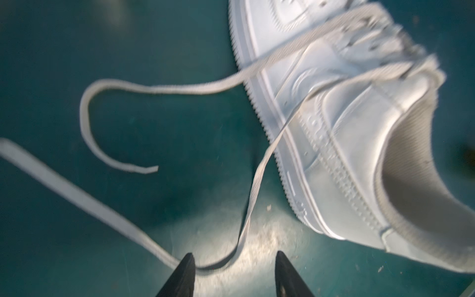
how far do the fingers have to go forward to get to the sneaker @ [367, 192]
~23 millimeters
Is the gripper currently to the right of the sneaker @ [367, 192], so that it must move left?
no
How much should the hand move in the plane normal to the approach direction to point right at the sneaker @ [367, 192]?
right: 85 millimeters / up: 24 millimeters
